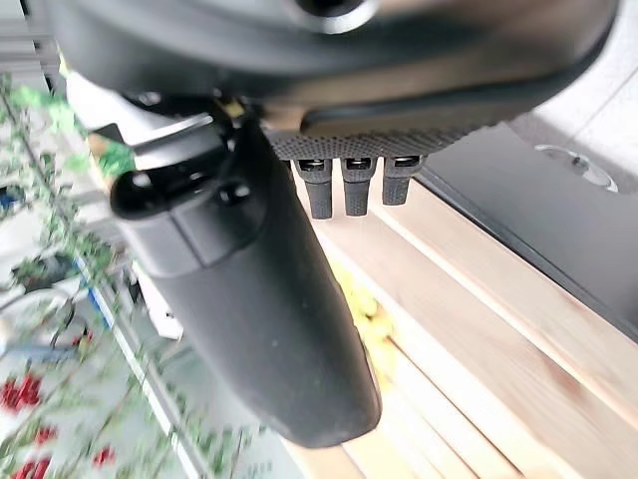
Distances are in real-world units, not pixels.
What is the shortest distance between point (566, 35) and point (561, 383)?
0.262 meters

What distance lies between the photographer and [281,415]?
0.263ft

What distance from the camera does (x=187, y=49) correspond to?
0.040m

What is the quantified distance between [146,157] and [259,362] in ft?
0.162

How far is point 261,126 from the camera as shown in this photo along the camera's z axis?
0.058 m

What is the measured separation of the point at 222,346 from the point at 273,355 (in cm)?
1.2

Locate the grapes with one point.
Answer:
(361,300)

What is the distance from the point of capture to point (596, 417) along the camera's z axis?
0.202 m

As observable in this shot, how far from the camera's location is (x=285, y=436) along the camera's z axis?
0.287 ft

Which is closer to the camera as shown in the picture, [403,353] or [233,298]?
[233,298]

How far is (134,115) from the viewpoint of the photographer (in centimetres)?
5.0

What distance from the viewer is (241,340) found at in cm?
6.6

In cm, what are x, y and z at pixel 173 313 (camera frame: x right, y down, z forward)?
(-3.1, 1.4, 6.6)

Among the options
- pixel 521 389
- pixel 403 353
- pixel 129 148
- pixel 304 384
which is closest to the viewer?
pixel 129 148

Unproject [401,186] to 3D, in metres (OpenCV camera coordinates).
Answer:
(0.042, -0.031, 0.148)

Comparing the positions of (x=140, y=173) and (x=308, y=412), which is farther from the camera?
(x=308, y=412)

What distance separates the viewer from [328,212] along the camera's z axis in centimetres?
18.2

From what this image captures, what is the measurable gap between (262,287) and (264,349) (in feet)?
0.056
